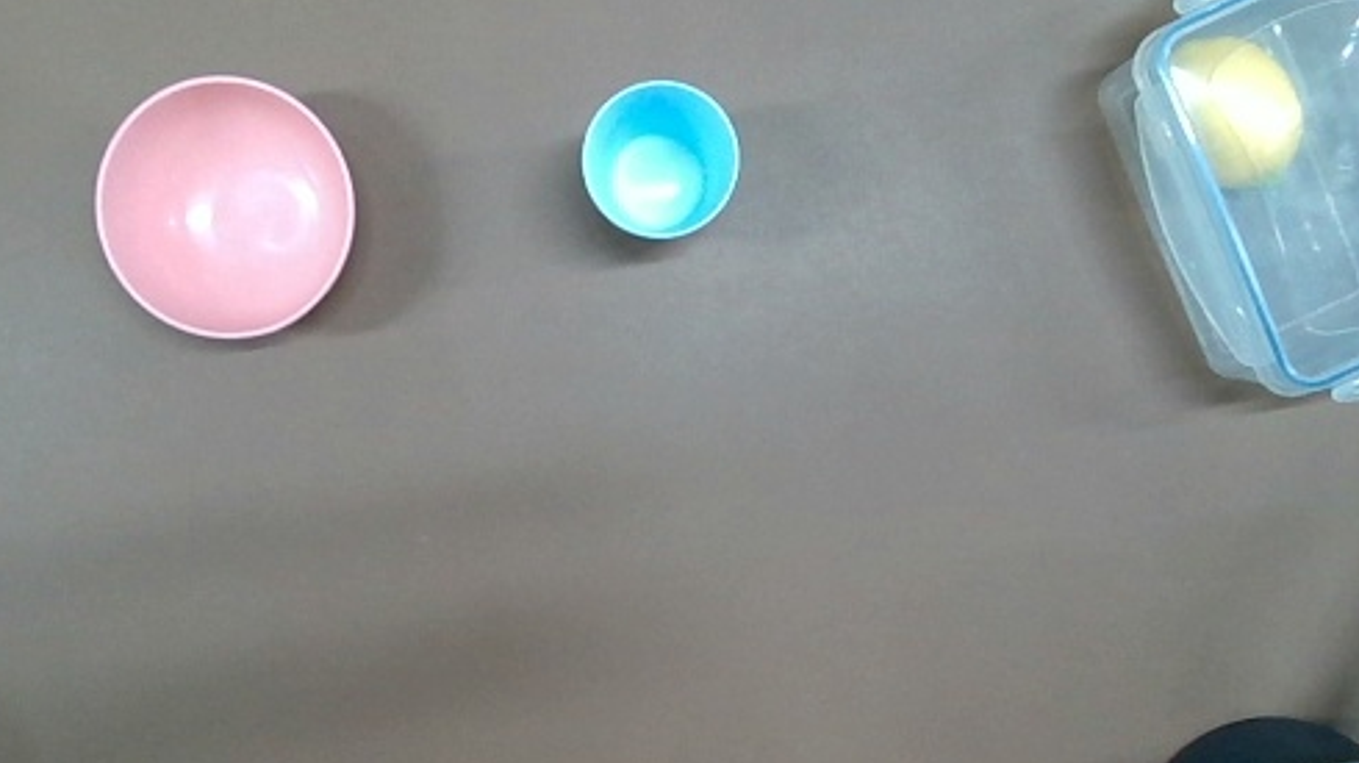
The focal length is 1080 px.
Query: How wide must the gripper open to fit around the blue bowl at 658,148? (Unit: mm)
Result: around 81 mm
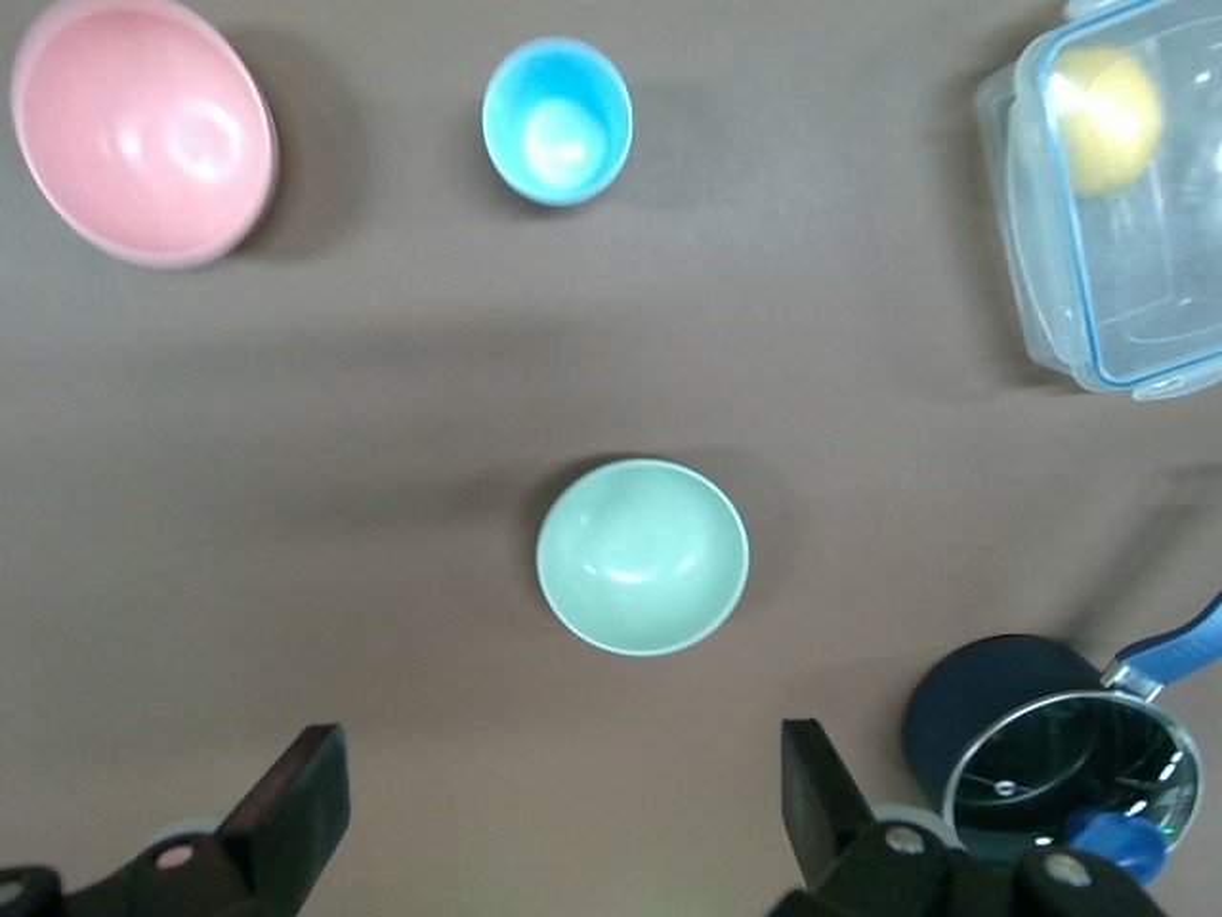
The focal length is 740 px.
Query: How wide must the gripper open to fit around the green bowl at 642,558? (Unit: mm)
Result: around 140 mm
